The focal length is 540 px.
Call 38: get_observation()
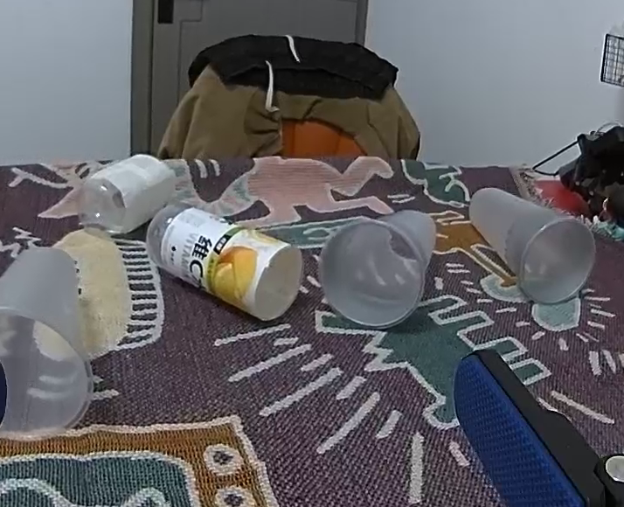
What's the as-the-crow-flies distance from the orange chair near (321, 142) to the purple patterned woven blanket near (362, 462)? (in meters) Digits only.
1.07
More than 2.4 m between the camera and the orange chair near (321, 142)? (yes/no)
no
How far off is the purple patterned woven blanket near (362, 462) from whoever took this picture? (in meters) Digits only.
0.30
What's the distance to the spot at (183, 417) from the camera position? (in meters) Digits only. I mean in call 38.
0.32
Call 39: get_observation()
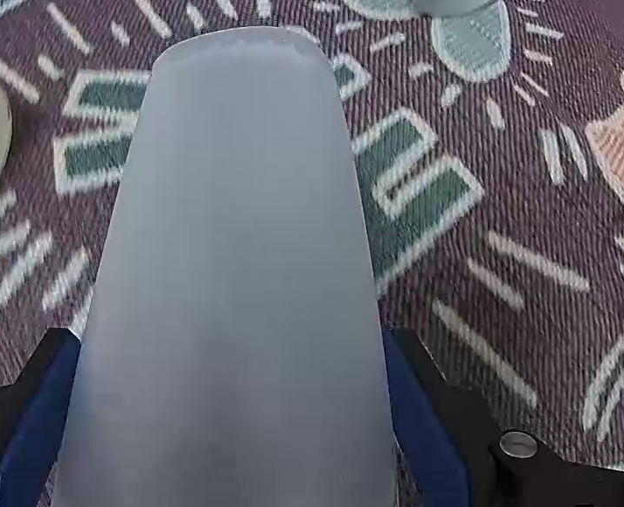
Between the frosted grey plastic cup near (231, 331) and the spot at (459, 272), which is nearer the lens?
frosted grey plastic cup near (231, 331)
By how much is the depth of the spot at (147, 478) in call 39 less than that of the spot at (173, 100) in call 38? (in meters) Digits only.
1.73
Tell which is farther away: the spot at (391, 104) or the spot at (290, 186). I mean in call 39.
spot at (391, 104)
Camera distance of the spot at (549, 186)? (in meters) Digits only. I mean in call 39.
0.24
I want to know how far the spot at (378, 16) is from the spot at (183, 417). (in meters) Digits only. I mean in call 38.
1.88
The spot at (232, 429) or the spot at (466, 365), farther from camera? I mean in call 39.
spot at (466, 365)
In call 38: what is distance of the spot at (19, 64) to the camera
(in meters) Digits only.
1.53
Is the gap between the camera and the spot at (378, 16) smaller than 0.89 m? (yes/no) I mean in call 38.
no
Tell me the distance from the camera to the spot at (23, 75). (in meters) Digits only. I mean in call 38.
1.55
